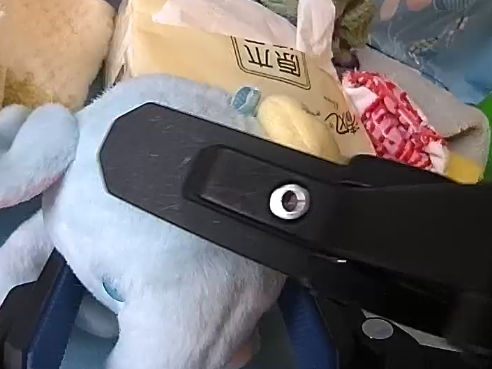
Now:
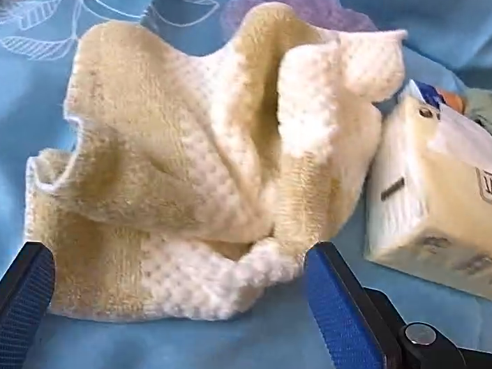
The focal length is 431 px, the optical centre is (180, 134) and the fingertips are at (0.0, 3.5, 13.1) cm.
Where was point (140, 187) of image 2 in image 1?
out of view
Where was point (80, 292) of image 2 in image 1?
out of view
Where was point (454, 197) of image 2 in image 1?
[192, 68]
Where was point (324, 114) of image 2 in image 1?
out of view
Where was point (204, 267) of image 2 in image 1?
out of view
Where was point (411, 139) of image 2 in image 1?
[131, 17]
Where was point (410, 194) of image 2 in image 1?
[128, 78]
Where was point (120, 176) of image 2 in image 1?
out of view
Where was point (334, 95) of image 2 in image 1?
out of view
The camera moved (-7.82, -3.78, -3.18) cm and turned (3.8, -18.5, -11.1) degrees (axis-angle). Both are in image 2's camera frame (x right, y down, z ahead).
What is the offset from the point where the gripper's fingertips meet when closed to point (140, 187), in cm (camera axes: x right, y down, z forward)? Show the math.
Same point in image 1: out of view, so can't triangulate
Depth by eye ≈ 14.9 cm
Right of the camera = (x - centre x) · depth / focal length = (140 - 180) · 14.9 / 431 = -1.4 cm
Down from the camera = (y - centre y) · depth / focal length = (187 - 134) · 14.9 / 431 = 1.8 cm
From the fingertips = (right, down, depth) - fingertips = (-1.4, 1.8, 14.9) - (0.0, 3.5, 13.1) = (-1.4, -1.7, 1.8) cm
Between the fingers? no
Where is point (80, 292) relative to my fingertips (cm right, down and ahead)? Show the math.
Same point in image 1: out of view, so can't triangulate
Depth by eye ≈ 15.1 cm
Right of the camera ≈ -3.8 cm
Down from the camera ≈ 5.9 cm
From the fingertips = (right, down, depth) - fingertips = (-3.8, 5.9, 15.1) - (0.0, 3.5, 13.1) = (-3.8, 2.4, 2.0) cm
Between the fingers? no
